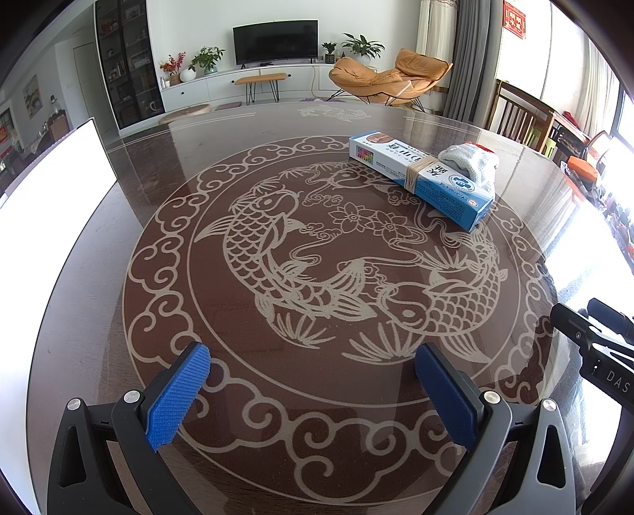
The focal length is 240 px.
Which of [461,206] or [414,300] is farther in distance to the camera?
[461,206]

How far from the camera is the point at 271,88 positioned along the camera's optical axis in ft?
6.582

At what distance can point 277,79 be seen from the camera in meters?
1.793

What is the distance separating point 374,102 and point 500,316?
174.7 centimetres

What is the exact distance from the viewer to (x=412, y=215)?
0.177m

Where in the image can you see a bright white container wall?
(51, 186)

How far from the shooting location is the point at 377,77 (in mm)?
1238

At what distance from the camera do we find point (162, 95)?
75.10 inches

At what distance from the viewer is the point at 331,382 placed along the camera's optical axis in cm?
10.7

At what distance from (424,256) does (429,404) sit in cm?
9.6

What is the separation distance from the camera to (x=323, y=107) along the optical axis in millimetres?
350

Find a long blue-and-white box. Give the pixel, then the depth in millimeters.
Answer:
(424, 174), 171 millimeters

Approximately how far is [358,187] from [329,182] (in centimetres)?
2.6

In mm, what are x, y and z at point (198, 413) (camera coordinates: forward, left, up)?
(96, 54, -68)

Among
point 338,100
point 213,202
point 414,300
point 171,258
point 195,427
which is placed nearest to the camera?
point 195,427

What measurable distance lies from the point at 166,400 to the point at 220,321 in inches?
2.43

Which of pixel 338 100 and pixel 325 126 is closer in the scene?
pixel 325 126

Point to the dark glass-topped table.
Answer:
[317,277]

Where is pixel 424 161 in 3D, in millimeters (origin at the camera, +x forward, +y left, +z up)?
(183, -102, 101)

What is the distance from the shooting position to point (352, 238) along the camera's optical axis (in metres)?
0.162
